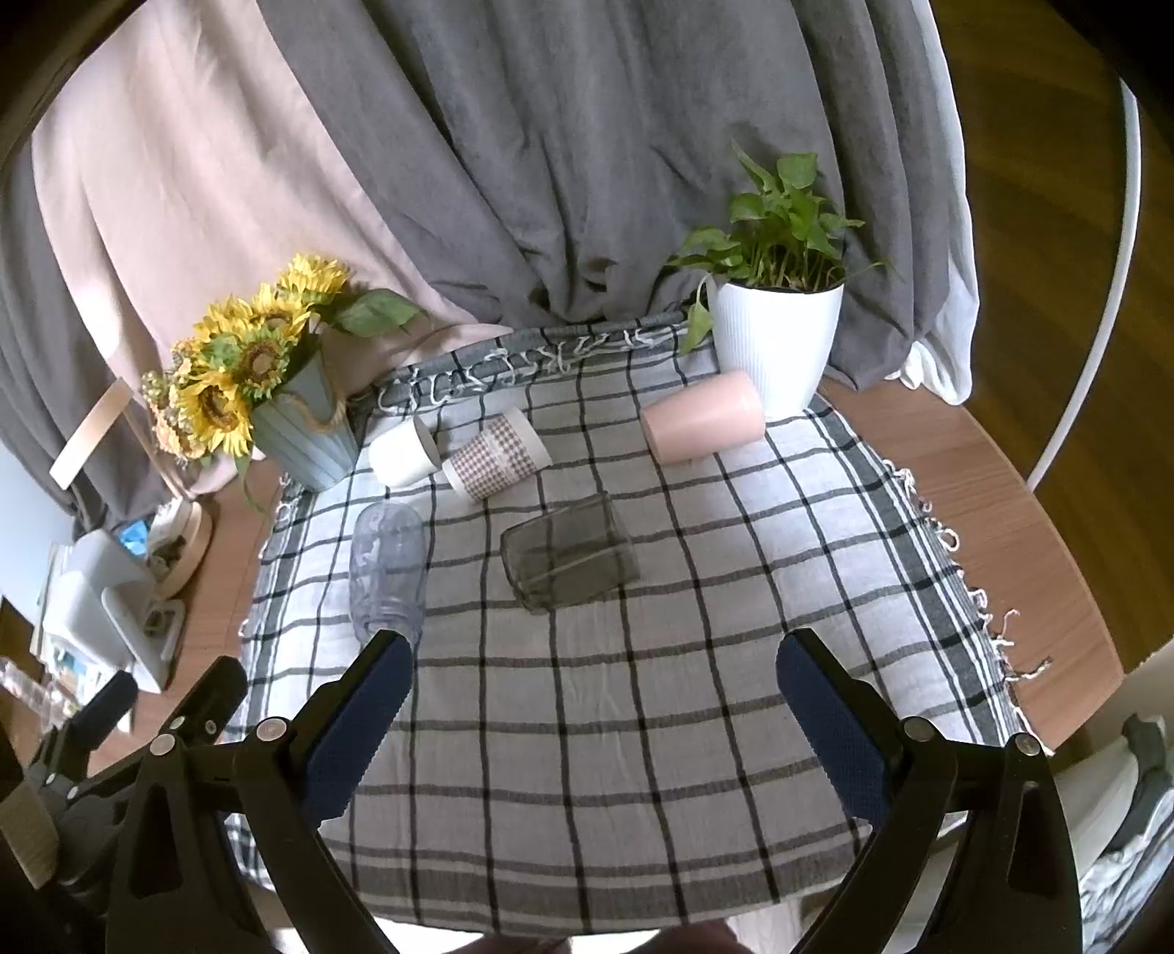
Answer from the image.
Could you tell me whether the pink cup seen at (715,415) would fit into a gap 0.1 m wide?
yes

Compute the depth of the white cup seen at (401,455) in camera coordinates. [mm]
449 mm.

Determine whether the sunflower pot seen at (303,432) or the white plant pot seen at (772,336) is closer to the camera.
The nearer one is the white plant pot.

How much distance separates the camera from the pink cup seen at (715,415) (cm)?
Roughly 39.8 cm.

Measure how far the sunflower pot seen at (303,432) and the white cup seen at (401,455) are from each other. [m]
It comes to 0.135 m.

